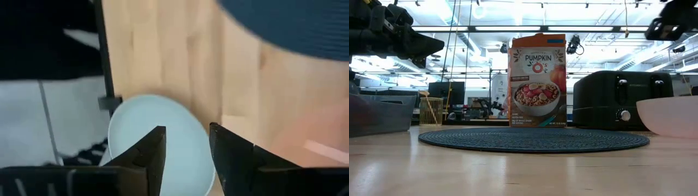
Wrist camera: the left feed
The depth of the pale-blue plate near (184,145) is 28.4 centimetres.
